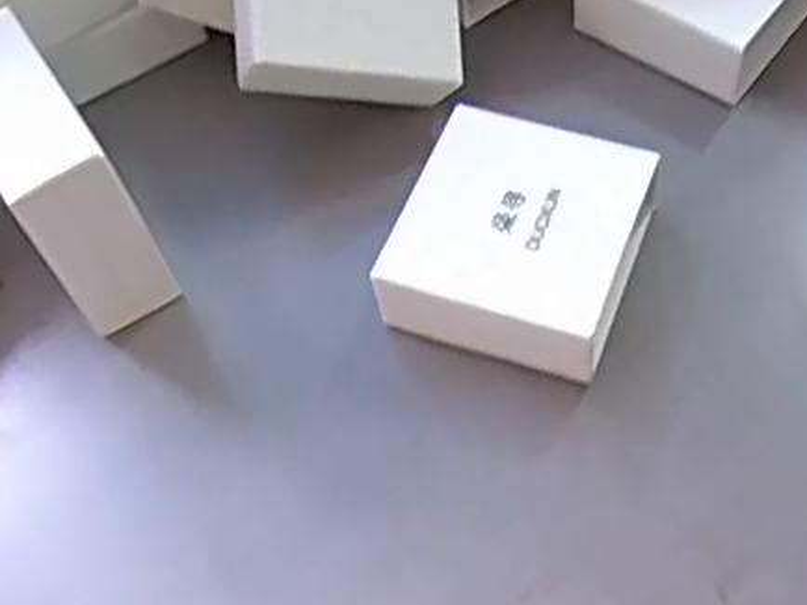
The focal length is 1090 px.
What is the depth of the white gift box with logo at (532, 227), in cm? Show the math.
Edges: (401, 210), (631, 276)
Actual size: about 9.8 cm
Size in the image = sqrt((631 - 401)^2 + (276 - 210)^2) = 239 px
Depth = focal length * actual size / size in the image = 1090 * 9.8 / 239 = 44.7 cm
